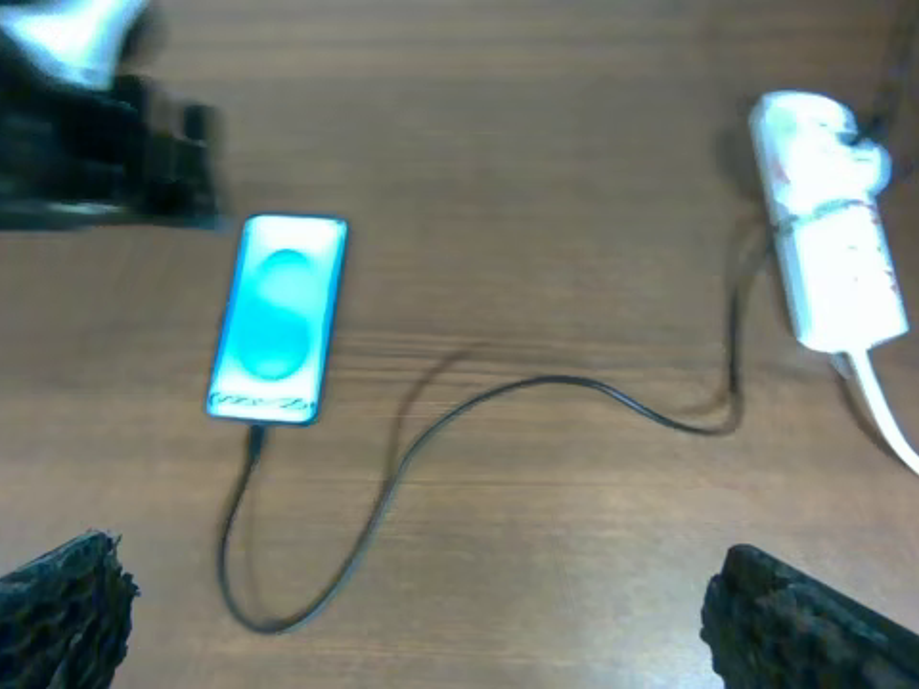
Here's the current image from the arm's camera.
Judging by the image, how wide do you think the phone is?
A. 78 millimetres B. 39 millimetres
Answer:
A
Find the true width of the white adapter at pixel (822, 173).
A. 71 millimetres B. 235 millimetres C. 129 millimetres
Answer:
A
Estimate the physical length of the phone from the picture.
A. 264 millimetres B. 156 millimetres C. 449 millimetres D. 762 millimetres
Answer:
B
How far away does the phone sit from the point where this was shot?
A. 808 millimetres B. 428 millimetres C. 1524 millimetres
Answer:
B
